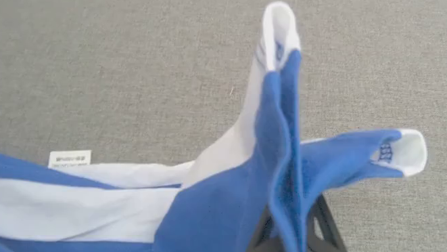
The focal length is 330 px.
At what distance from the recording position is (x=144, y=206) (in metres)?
0.192

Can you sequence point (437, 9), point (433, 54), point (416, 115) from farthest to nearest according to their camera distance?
point (437, 9) → point (433, 54) → point (416, 115)

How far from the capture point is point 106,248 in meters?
0.185

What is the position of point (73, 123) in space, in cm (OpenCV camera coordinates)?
(-10.2, -0.1, 25.1)

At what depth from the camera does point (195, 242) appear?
0.534ft

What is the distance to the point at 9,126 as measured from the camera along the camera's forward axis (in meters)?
0.256

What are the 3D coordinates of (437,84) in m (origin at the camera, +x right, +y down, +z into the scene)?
(0.166, -0.033, 0.240)

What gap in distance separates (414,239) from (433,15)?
21.5cm

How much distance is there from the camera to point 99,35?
0.982 ft

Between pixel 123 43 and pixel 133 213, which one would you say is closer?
pixel 133 213

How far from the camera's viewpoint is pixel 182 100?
0.252 meters

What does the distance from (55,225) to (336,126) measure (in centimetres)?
18.0

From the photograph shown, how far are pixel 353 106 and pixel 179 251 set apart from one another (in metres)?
0.155

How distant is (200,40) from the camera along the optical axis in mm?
286

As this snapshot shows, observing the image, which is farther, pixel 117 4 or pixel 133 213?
pixel 117 4

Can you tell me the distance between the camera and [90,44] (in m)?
0.294

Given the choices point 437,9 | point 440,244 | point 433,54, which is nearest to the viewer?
point 440,244

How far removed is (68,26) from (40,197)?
0.544 ft

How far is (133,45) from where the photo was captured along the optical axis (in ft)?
0.949

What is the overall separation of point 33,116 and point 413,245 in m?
0.266

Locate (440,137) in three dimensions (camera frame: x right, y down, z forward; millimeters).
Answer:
(152, 7, 214)

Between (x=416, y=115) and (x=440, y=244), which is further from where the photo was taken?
(x=416, y=115)

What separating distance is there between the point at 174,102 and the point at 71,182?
0.086 m
